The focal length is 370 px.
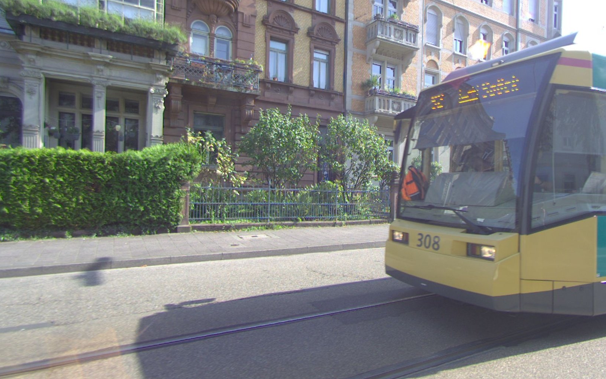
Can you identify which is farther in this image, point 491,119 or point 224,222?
point 224,222

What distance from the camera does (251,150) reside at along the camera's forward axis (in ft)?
45.6

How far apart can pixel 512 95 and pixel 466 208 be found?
151 cm

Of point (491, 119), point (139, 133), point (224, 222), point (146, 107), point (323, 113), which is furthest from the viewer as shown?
point (323, 113)

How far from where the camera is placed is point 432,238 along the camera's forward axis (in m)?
4.97

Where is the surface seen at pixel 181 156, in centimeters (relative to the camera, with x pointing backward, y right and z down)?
(-985, -318, -83)

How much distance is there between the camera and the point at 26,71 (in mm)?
11543

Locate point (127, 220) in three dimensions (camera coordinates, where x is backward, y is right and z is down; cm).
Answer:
(-940, -433, 74)

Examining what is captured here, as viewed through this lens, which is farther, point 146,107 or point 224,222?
point 146,107

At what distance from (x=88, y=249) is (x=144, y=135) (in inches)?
309

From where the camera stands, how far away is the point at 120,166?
916cm

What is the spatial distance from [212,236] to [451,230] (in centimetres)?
654

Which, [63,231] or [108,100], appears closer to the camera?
[63,231]

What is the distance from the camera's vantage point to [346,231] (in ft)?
35.0

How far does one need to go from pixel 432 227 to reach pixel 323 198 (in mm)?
7896

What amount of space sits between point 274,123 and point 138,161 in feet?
17.1

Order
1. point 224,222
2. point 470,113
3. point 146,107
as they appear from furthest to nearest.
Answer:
point 146,107 → point 224,222 → point 470,113

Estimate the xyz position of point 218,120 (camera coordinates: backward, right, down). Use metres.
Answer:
(-16.92, -3.85, -3.04)

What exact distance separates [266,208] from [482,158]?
8131 millimetres

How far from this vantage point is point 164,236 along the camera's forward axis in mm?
9111

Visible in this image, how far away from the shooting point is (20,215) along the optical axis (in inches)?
331

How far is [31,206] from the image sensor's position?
8.46 metres

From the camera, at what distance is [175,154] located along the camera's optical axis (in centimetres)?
981
